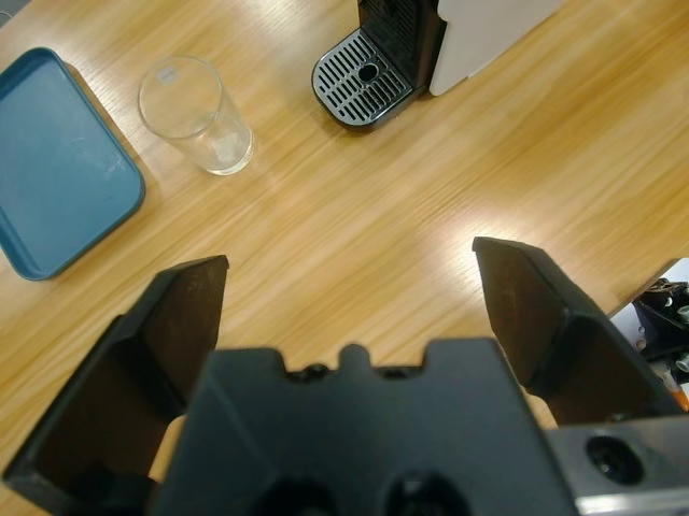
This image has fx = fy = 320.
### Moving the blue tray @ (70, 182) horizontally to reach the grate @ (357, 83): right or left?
right

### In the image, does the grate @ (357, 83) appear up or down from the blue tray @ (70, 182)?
up

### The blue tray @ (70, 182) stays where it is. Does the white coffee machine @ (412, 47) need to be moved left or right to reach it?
left

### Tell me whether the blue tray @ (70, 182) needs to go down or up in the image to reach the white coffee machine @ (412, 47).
up

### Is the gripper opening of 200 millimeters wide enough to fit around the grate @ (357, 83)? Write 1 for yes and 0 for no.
1

